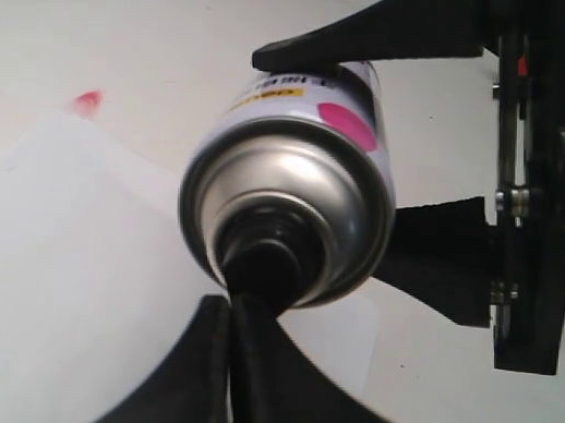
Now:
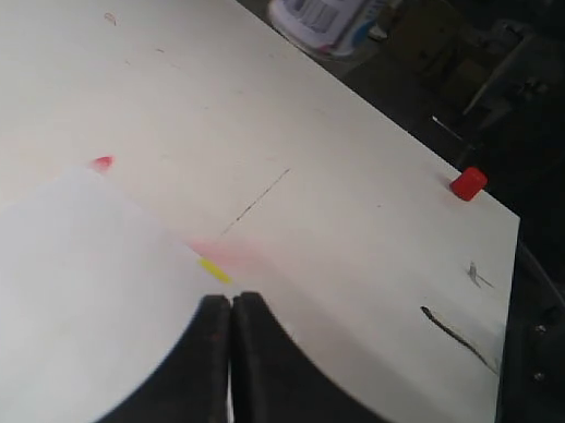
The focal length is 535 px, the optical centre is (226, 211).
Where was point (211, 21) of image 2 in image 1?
out of view
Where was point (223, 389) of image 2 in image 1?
on the gripper
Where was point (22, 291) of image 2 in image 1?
[3, 309]
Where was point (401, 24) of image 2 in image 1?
out of view
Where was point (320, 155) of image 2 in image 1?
hidden
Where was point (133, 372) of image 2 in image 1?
hidden
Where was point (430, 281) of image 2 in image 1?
hidden
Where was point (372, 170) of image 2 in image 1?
[415, 66]
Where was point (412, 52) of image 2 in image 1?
out of view
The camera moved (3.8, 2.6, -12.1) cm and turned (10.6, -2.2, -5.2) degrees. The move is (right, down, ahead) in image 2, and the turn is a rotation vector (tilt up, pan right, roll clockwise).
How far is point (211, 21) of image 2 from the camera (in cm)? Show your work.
In image 1: out of view, so can't triangulate
Depth by eye ≈ 76.5 cm
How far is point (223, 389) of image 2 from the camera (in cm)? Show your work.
In image 1: it moves with the camera, so can't triangulate
Depth by eye ≈ 7.8 cm
